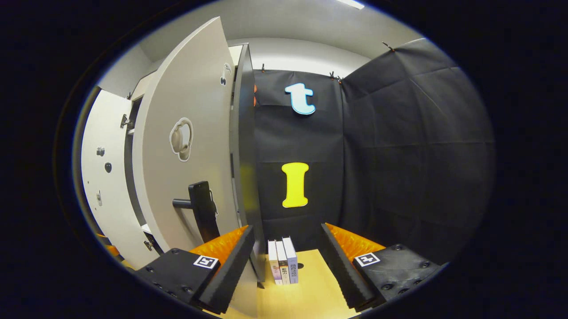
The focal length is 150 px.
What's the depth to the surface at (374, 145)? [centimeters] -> 59.6
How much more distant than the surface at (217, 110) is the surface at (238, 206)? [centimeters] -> 7.5
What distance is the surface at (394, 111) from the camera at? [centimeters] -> 45.4
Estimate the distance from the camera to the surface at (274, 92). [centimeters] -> 75.7
